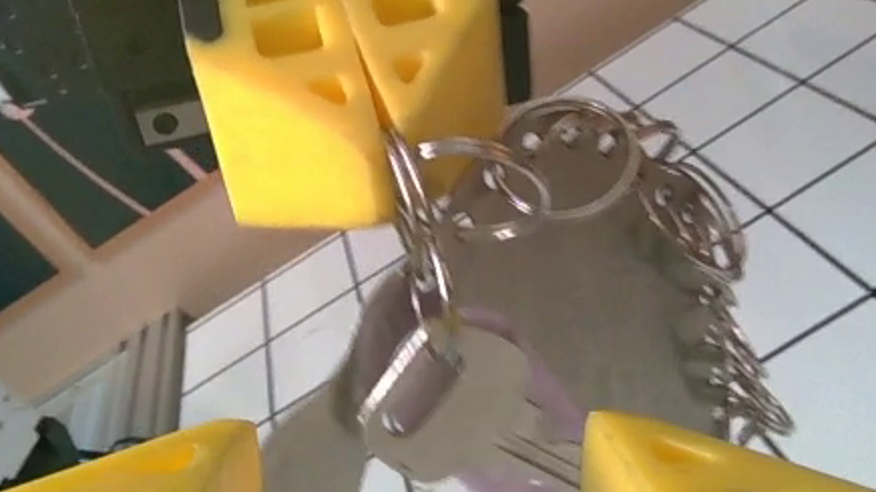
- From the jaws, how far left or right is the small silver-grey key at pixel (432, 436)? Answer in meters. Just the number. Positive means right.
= 0.002
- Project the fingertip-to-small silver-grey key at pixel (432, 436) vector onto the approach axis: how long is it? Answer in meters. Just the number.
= 0.015
